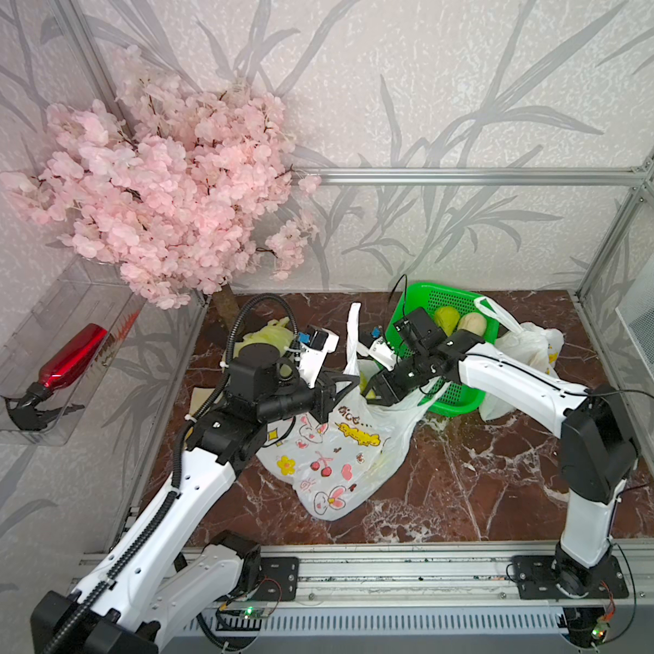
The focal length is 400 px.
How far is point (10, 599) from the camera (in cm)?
62.4
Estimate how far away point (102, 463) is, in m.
0.84
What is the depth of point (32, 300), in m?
0.67
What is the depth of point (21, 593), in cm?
64.6
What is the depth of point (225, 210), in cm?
76.0
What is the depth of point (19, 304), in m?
0.65
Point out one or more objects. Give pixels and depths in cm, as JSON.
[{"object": "pink cherry blossom tree", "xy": [176, 187], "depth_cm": 64.6}, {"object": "red black hair brush", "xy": [94, 344], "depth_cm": 66.5}]
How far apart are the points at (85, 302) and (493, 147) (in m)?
0.94
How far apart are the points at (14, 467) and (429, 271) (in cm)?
102.4
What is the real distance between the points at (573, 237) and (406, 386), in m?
0.73
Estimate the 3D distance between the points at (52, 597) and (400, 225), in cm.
97.4
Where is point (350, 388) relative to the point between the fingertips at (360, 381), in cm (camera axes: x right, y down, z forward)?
-1.7, 1.0, -1.3
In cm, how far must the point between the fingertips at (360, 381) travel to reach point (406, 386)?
9.9
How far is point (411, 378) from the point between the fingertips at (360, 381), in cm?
10.0
